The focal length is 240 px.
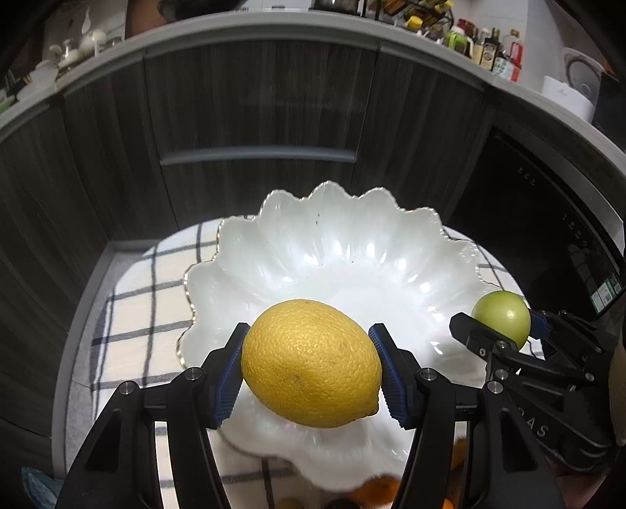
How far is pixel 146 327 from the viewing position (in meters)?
0.205

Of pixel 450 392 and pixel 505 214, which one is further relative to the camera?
pixel 505 214

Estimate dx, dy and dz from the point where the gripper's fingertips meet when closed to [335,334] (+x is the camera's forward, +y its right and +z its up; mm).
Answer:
(-47, 9, 10)

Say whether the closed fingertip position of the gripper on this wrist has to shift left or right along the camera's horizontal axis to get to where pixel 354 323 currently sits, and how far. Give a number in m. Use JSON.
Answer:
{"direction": "right", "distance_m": 0.018}

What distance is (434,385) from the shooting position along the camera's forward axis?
6.6 cm

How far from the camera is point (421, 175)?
0.694 m

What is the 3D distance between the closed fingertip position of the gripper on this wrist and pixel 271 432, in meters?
0.081

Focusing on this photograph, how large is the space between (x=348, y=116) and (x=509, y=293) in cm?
59.4

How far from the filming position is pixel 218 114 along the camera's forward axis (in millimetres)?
512

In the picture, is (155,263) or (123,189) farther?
(123,189)

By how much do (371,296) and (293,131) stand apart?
1.711 feet

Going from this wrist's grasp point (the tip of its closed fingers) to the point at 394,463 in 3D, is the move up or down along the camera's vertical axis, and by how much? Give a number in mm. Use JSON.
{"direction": "down", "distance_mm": 104}

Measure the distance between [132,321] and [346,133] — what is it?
2.110 ft

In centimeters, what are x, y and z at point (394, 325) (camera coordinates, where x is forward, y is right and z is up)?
(23.1, 8.6, -6.1)

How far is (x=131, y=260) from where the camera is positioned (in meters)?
0.832

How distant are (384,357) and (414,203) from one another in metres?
0.817

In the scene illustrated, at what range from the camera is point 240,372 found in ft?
0.300

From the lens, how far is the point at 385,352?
0.290 ft

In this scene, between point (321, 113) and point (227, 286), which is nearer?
point (227, 286)

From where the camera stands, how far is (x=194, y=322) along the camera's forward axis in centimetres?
15.9

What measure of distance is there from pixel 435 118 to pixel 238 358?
0.754 m

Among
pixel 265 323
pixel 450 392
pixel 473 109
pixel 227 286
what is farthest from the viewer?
pixel 473 109

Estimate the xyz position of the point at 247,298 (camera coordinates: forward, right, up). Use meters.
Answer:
(0.221, -0.059, -0.031)

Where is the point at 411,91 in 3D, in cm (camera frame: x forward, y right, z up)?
(47.8, 27.0, 46.7)

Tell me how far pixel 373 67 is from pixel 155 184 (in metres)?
0.728

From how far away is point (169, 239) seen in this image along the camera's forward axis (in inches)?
11.32

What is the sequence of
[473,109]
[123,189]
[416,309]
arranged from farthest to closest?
[123,189]
[473,109]
[416,309]
